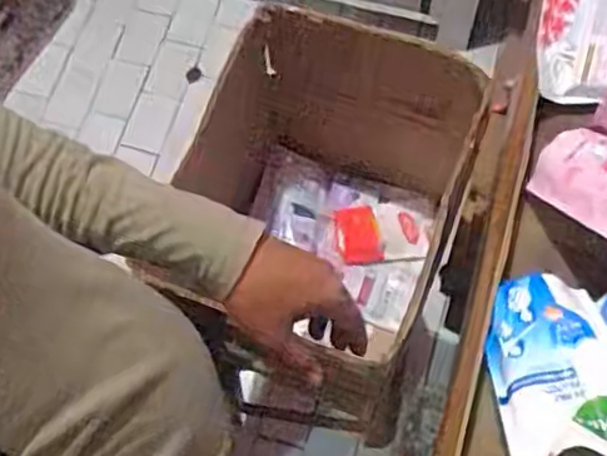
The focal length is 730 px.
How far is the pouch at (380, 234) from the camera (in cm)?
102.8
